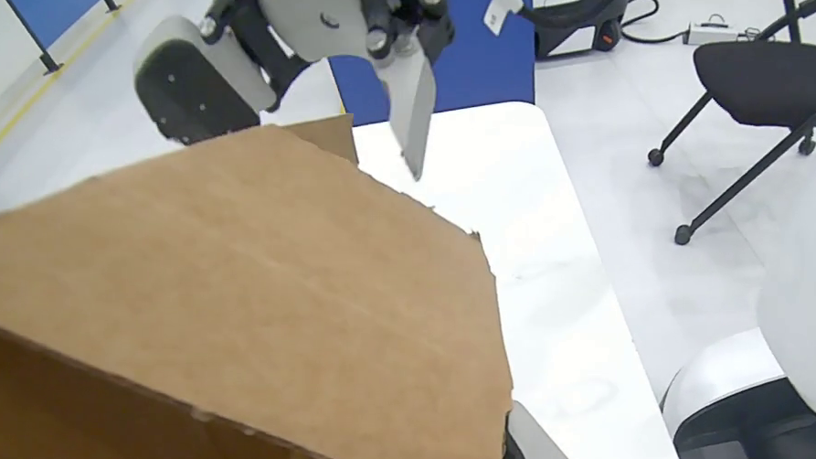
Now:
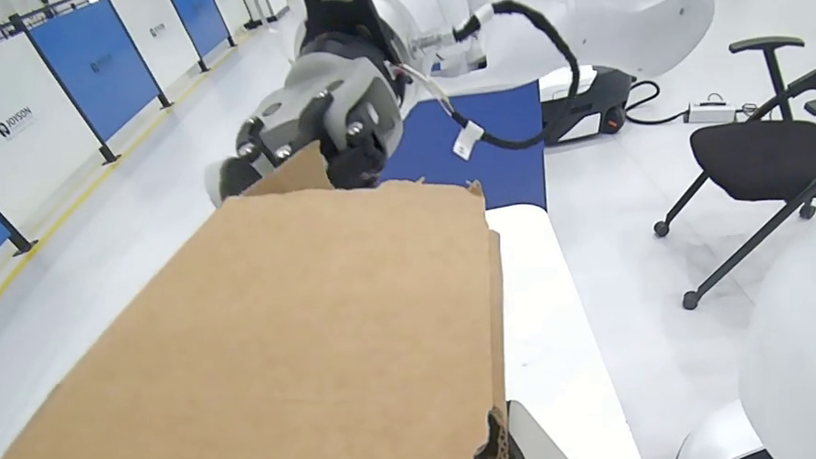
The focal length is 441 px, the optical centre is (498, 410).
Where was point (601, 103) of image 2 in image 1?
[596, 15]
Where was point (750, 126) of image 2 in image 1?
[757, 46]
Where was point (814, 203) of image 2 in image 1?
[815, 137]
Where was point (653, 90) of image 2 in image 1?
[652, 5]
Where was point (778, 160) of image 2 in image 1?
[784, 83]
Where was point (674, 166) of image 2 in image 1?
[671, 91]
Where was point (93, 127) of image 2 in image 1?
[33, 33]
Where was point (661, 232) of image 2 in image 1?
[655, 161]
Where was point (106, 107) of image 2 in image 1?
[47, 10]
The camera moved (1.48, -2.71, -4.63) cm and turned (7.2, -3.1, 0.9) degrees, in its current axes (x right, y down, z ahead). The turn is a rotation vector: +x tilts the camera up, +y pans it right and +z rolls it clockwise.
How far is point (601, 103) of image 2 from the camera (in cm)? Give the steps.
In image 1: (596, 15)
Lens distortion: too large to triangulate
Depth ≈ 225.3 cm
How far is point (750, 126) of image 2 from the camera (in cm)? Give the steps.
In image 1: (757, 46)
Lens distortion: too large to triangulate
Depth ≈ 136.6 cm
